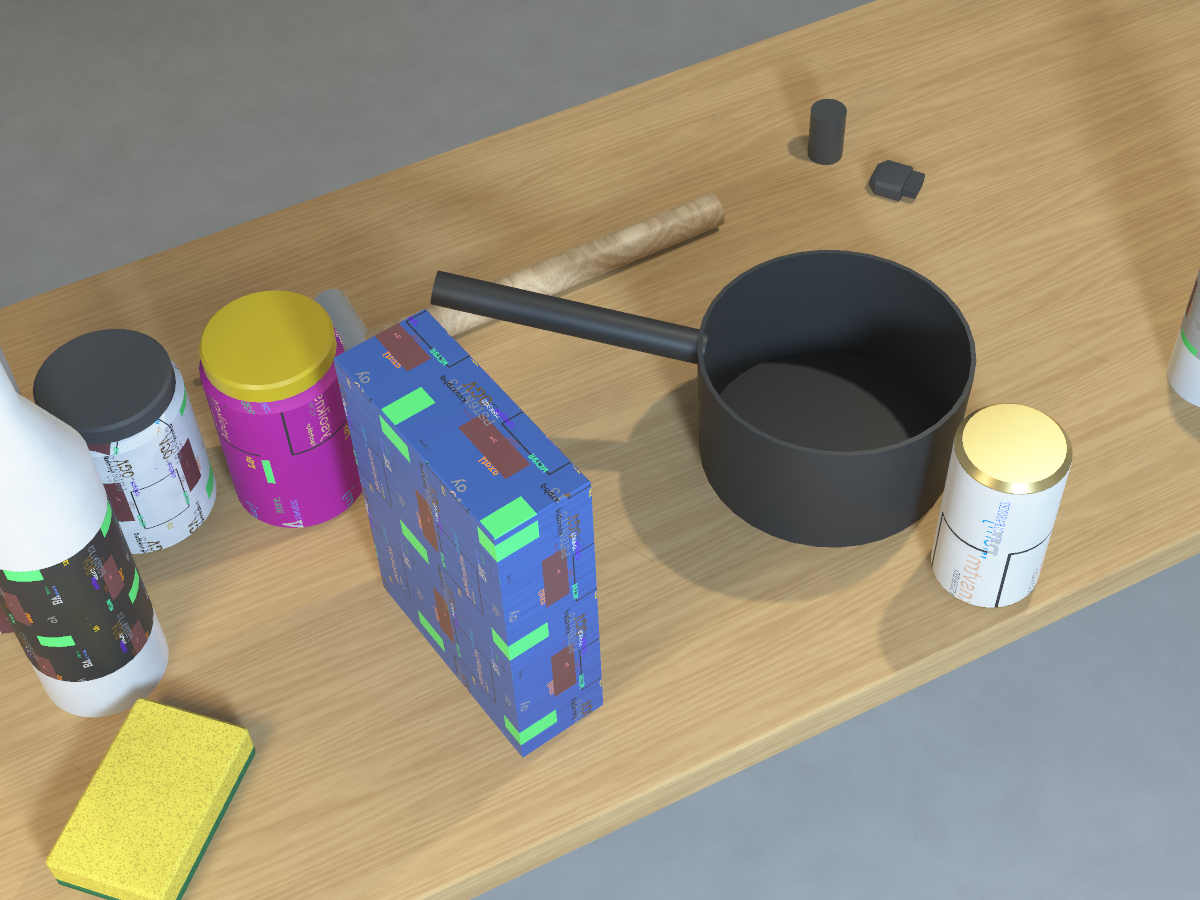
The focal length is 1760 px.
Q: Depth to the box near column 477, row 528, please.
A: Roughly 2.8 ft
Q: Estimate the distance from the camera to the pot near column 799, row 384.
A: Roughly 3.9 ft
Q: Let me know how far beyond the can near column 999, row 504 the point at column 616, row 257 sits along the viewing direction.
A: Roughly 0.8 ft
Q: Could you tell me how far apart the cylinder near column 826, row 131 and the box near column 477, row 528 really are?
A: Roughly 1.8 ft
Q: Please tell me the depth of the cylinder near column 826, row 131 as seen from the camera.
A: Roughly 4.2 ft
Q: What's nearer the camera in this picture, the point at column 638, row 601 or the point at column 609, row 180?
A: The point at column 638, row 601
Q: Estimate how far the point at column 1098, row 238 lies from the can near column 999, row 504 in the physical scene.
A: Roughly 1.2 ft
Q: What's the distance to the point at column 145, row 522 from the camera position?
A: Roughly 3.5 ft
